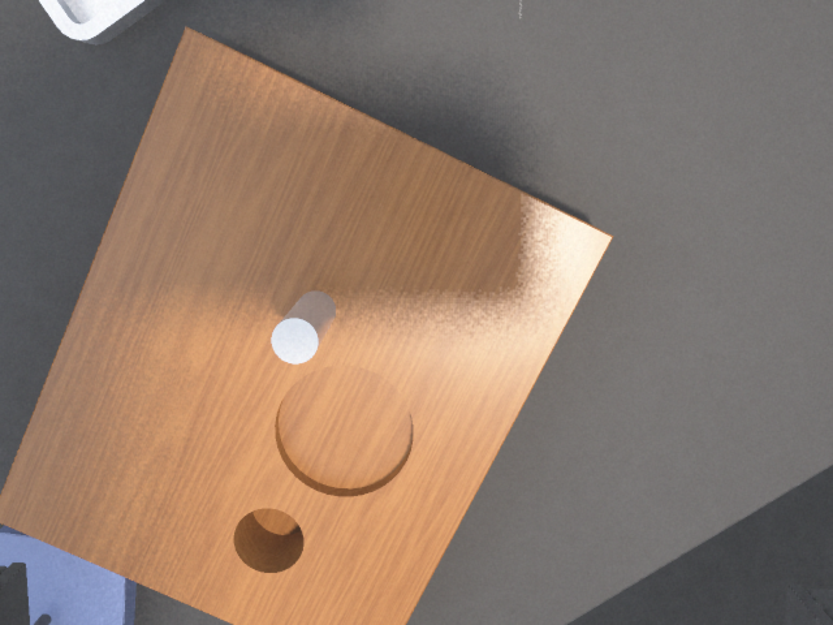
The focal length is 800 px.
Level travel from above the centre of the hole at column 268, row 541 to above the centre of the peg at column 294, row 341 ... 8.9 cm
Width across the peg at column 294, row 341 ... 1.4 cm
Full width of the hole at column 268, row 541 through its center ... 2.6 cm
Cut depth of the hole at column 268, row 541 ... 3.0 cm
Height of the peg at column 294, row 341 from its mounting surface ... 4.4 cm
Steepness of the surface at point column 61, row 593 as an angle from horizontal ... 0 degrees
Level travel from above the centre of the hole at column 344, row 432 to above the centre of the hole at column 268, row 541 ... 5.1 cm
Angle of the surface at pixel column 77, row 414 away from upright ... 90 degrees
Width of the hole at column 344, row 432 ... 4.9 cm
